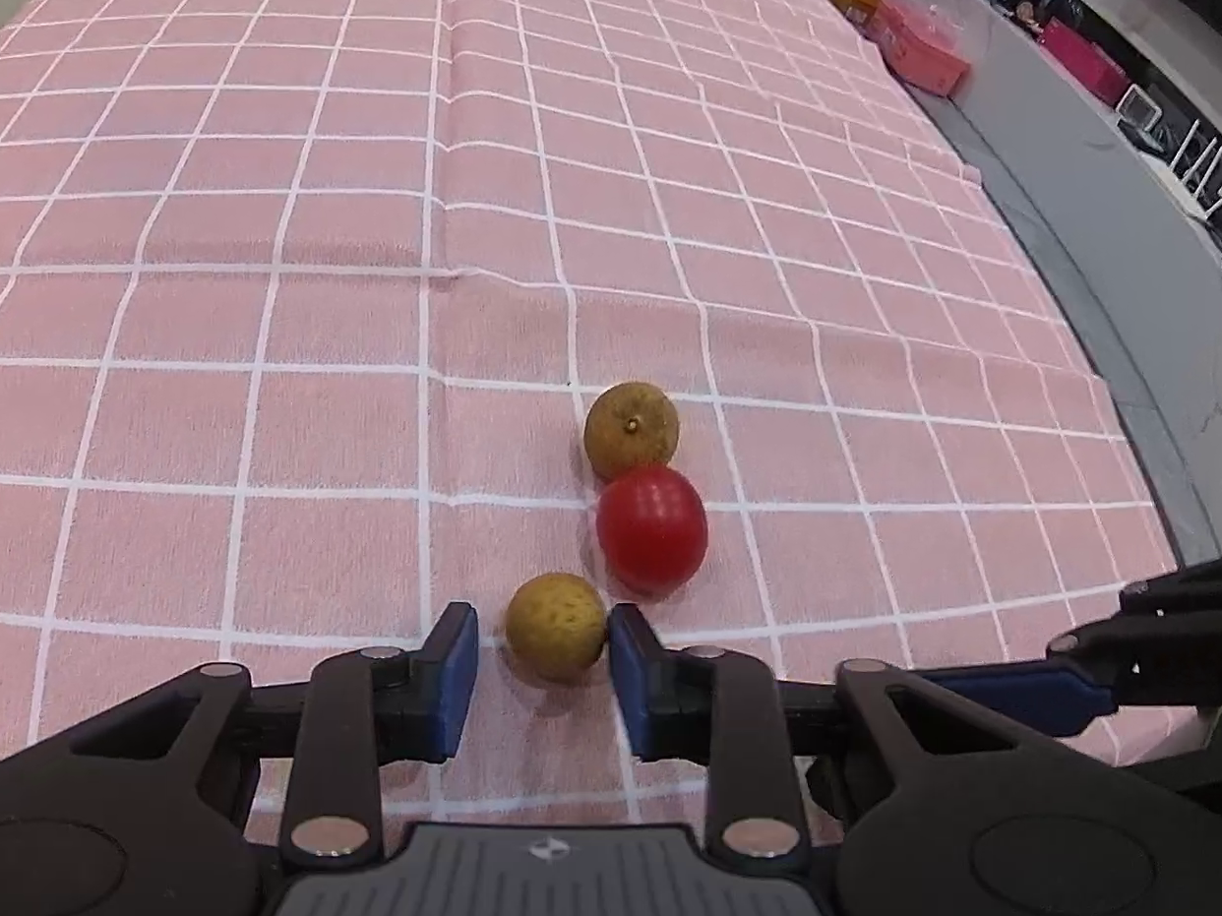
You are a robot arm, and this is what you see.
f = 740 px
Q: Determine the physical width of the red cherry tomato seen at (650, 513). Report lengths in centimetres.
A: 2.8 cm
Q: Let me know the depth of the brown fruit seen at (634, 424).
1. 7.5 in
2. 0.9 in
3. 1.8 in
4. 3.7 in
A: 1.
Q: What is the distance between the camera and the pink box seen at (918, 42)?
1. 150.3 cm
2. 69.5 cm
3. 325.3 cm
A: 1.
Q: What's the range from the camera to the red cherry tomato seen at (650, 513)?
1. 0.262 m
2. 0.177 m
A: 2.
